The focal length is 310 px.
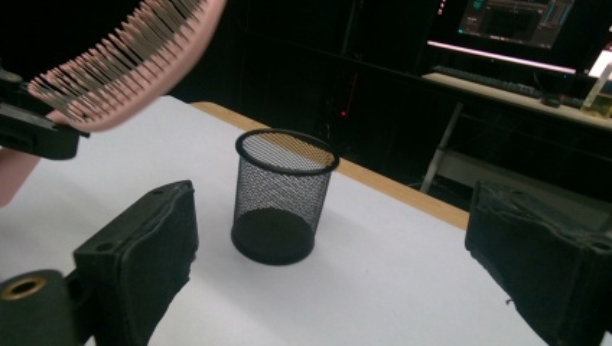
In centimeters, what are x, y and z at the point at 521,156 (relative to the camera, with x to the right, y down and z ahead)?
(104.5, -8.0, 150.5)

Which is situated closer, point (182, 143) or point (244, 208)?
point (244, 208)

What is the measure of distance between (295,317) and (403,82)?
3.210ft

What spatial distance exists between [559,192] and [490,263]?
1704mm

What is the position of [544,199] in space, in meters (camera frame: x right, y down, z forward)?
(1.113, 0.125, 1.446)

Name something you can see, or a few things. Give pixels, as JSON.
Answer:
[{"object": "black mesh cup", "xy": [282, 195]}]

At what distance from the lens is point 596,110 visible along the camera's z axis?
1.06 m

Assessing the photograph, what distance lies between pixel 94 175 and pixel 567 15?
5.310ft

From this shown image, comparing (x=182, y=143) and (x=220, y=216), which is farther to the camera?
(x=182, y=143)

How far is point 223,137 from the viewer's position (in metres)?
0.51

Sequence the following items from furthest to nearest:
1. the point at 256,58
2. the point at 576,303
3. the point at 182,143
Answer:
the point at 256,58 > the point at 182,143 > the point at 576,303

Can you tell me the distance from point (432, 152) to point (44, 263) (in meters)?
1.72

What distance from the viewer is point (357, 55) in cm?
195.1

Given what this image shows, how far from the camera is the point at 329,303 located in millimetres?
255

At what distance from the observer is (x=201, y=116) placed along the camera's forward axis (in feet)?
1.88

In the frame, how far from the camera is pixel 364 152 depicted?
2.00m

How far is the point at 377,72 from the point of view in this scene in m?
1.09

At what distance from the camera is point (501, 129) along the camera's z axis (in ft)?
4.97
